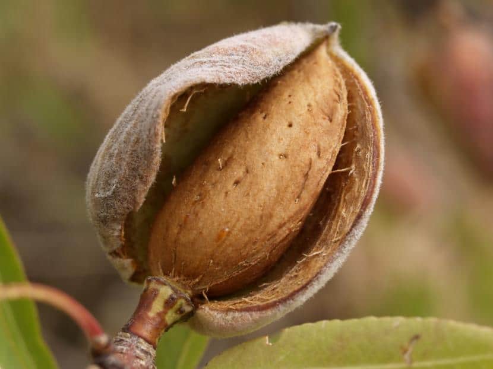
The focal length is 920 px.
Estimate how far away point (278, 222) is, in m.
0.102
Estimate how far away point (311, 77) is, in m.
0.108
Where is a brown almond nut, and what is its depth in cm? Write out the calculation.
Position in the image: (243, 175)
Opposite edges: (141, 282), (348, 56)
Size in the image = √((348 - 141)² + (282 - 56)²) = 306 px
Real size ≈ 3.4 cm
Distance from the camera = focal length · real size / size in the image = 920 · 3.4 / 306 = 10.2 cm
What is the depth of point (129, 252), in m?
0.107
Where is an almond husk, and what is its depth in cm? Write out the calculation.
Position in the image: (186, 132)
Opposite edges: (87, 201), (381, 134)
Size in the image = √((381 - 87)² + (201 - 134)²) = 302 px
Real size ≈ 3.4 cm
Distance from the camera = focal length · real size / size in the image = 920 · 3.4 / 302 = 10.4 cm
